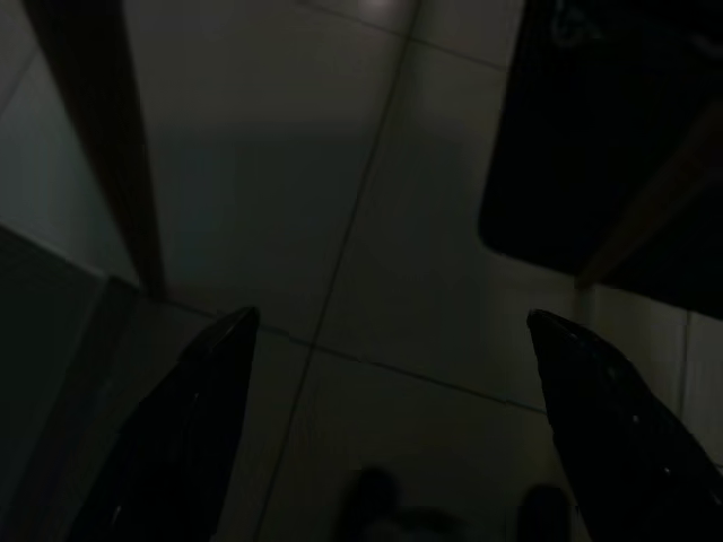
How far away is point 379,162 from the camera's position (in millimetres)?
763

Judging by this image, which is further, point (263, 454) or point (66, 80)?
point (263, 454)

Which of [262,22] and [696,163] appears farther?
[262,22]

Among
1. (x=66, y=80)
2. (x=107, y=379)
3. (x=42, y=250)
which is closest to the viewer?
(x=66, y=80)

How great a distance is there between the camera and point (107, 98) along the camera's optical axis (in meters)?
0.299

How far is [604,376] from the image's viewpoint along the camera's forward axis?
0.081 meters

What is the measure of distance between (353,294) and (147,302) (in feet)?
0.988

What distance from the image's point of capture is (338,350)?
0.674 metres

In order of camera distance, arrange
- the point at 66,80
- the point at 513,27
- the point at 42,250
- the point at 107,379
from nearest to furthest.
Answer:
the point at 66,80, the point at 42,250, the point at 107,379, the point at 513,27

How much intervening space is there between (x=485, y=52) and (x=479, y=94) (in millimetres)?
88

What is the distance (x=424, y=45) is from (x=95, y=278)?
67.4cm

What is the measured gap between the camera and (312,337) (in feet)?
2.215

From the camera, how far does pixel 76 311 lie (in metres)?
0.533

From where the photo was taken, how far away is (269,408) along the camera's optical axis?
2.112 feet

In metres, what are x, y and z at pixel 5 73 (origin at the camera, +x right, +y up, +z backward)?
(-0.583, 0.330, -0.726)

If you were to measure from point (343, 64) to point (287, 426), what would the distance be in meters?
0.618

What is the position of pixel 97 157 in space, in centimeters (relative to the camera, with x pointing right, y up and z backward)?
(-20.0, 9.0, -33.8)

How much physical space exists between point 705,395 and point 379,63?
2.557 ft

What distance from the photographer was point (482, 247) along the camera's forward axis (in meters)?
0.740

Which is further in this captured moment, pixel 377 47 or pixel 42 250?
pixel 377 47

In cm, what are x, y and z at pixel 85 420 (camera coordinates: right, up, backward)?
(-37.6, -19.6, -60.6)

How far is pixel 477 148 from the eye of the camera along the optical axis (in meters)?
0.787

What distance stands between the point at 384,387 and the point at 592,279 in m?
0.366
